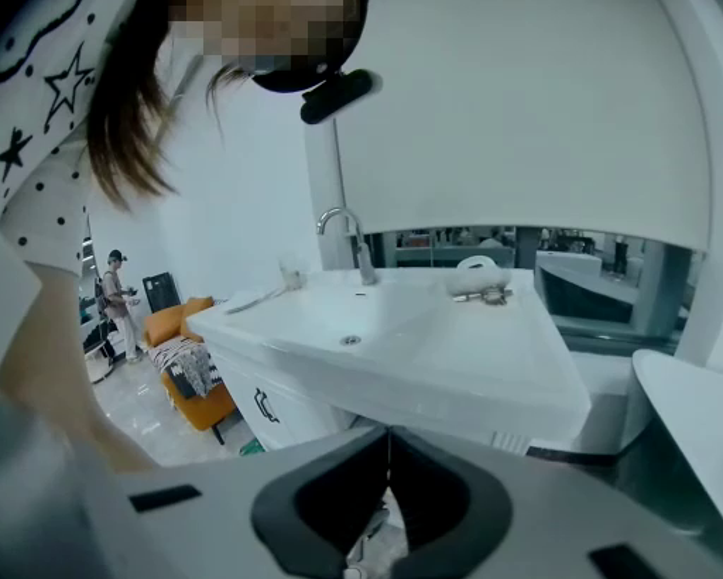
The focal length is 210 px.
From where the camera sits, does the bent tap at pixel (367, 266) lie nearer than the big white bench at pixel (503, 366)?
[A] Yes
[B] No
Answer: B
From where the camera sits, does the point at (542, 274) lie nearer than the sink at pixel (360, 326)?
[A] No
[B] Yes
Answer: A
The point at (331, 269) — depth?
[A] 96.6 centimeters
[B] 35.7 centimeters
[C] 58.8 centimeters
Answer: A
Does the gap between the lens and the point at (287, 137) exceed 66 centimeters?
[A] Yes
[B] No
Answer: A
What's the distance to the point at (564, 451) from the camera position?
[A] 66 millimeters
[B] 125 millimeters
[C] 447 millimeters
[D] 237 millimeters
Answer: C
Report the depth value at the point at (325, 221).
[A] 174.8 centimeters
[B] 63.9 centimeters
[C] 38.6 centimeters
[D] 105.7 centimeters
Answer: B
